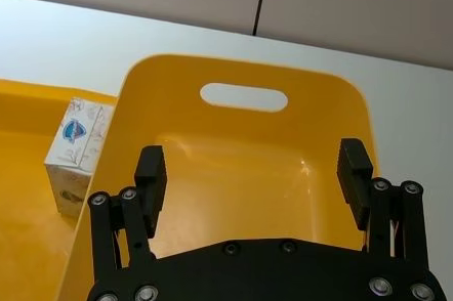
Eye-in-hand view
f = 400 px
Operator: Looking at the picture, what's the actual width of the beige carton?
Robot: It measures about 3.4 cm.
